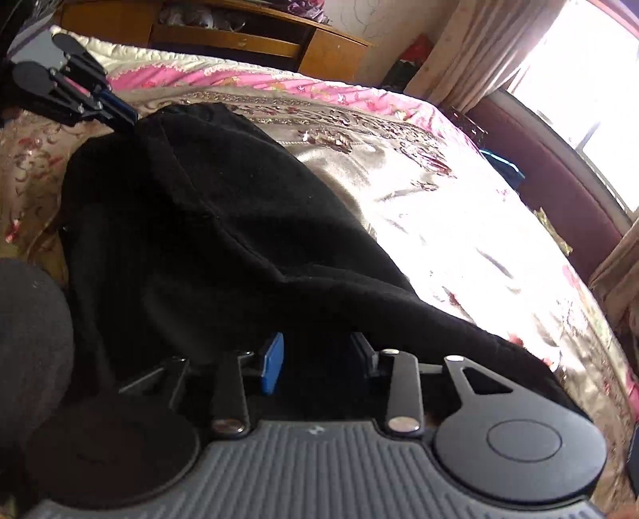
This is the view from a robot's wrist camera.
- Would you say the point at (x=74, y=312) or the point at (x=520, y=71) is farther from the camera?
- The point at (x=520, y=71).
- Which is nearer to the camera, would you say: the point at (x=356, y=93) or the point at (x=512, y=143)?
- The point at (x=356, y=93).
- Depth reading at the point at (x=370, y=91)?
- 85.5 centimetres.
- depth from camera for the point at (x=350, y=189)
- 38.0 centimetres.
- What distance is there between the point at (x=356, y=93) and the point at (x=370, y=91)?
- 11.8 centimetres.
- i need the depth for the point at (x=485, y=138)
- 162.9 centimetres.
